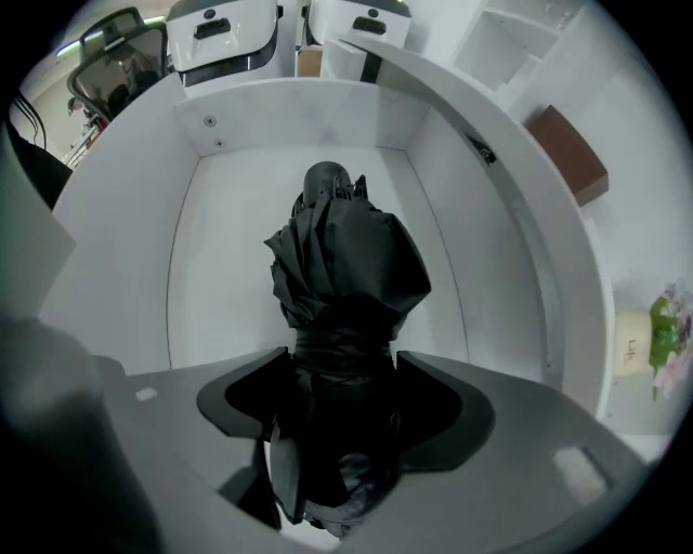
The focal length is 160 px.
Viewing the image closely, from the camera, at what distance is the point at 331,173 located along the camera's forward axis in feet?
0.382

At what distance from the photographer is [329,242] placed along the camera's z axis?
0.273 ft

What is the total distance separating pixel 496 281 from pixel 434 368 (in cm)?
9.3

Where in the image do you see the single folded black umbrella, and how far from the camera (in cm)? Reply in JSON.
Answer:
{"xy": [347, 271], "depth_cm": 7.7}

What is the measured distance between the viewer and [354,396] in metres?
0.074

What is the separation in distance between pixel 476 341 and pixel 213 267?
0.253 meters

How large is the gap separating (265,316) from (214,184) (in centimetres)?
16.5

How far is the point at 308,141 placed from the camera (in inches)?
6.72

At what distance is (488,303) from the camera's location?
0.366ft

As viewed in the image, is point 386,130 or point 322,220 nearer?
point 322,220

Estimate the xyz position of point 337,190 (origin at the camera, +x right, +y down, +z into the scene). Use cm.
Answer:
(-0.5, -5.9, 10.8)

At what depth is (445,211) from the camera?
0.150m

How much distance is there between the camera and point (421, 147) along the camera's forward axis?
0.161 meters

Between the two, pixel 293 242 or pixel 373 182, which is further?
pixel 373 182

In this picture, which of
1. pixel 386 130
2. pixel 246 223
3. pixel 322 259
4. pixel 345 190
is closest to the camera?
pixel 322 259

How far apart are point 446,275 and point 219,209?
0.798 ft

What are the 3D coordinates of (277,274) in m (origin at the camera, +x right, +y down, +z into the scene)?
(-0.039, 0.000, 0.091)

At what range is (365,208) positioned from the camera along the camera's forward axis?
0.092 m
